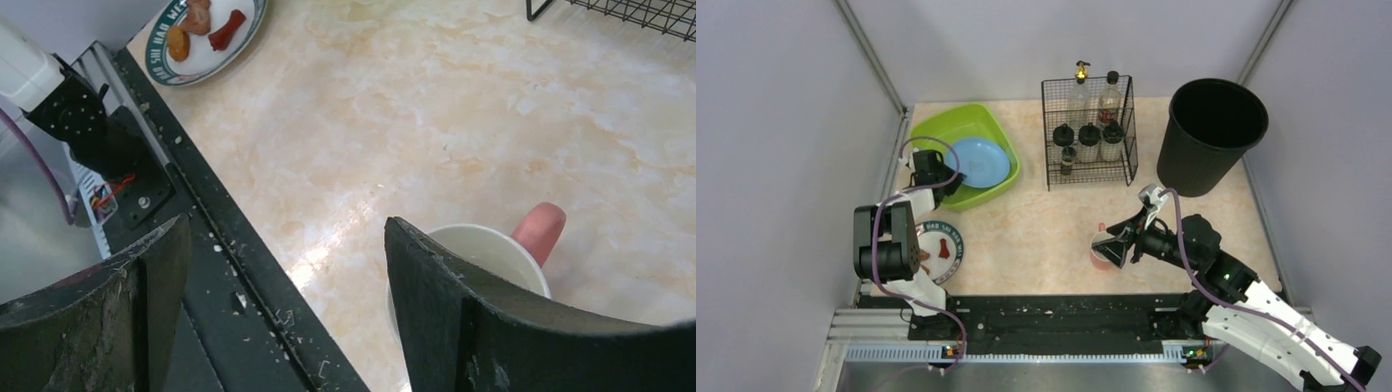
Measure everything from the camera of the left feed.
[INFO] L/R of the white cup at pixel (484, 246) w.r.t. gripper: right
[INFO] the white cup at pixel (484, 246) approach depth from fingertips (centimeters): 3.7
